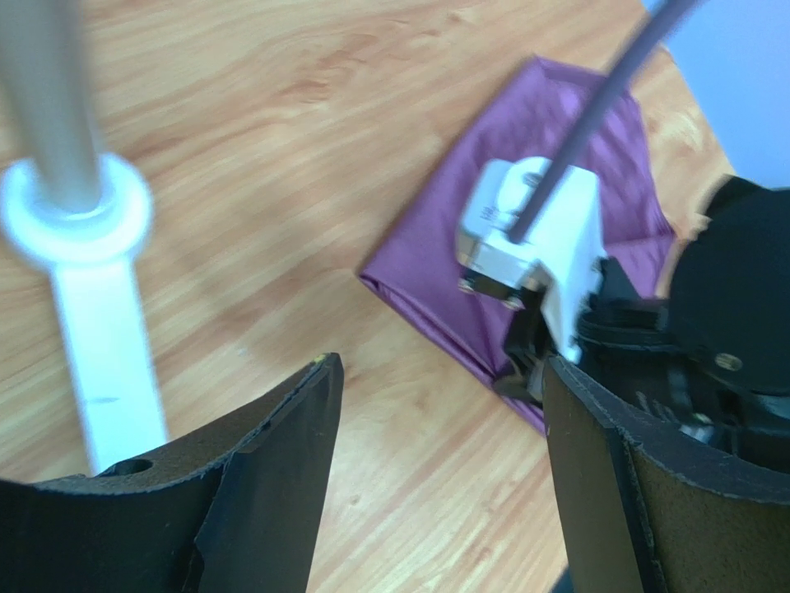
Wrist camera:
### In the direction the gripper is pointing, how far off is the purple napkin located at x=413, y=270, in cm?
About 15.9 cm along the axis.

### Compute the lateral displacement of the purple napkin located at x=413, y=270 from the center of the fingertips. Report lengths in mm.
Probably 21 mm left.

